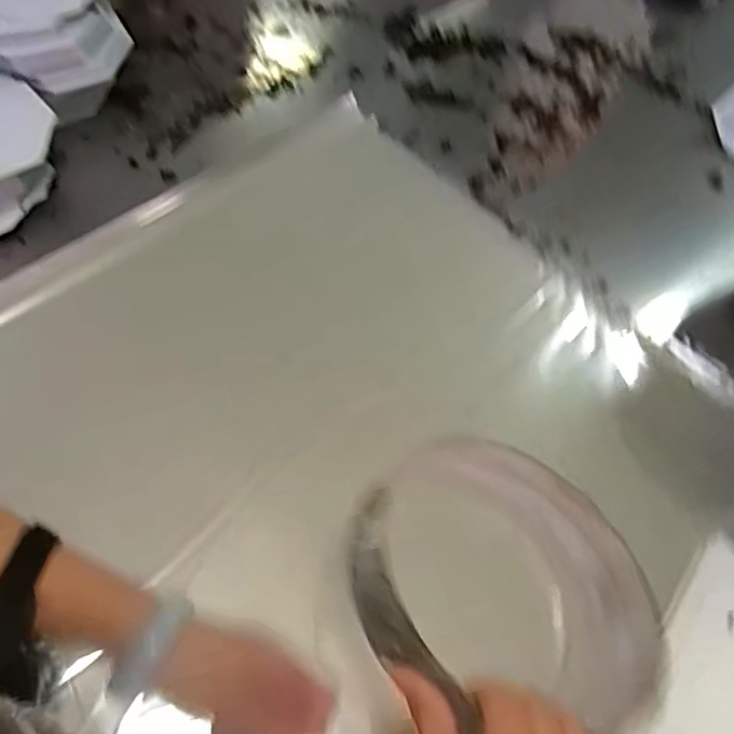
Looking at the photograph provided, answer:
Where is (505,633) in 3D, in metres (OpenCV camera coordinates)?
(0.100, 0.204, 0.534)

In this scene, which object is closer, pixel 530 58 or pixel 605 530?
pixel 605 530

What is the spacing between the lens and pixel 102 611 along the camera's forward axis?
362 mm

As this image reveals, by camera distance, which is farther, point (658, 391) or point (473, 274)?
point (658, 391)

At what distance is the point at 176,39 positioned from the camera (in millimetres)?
784

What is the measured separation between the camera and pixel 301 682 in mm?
380

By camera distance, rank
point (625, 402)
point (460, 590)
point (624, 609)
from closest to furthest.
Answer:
1. point (624, 609)
2. point (460, 590)
3. point (625, 402)

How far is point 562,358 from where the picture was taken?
622 mm

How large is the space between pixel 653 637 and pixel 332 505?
0.700 feet

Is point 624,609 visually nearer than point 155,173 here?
Yes

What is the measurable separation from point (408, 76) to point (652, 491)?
0.554 meters

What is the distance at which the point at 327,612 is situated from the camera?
1.589 ft

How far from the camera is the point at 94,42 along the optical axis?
2.176 feet

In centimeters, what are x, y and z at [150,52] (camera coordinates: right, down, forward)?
(-25.1, -35.5, 77.3)

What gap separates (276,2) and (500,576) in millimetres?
712

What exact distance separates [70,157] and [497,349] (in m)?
0.470

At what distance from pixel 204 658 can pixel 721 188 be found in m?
0.722

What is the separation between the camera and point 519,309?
635 mm

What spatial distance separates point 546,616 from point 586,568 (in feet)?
0.237

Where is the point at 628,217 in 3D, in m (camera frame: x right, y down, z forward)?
(0.280, -0.162, 0.857)

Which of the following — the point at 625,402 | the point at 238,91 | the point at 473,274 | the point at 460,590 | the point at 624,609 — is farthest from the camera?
the point at 625,402

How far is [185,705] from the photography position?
1.227 ft

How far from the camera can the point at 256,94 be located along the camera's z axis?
30.57 inches
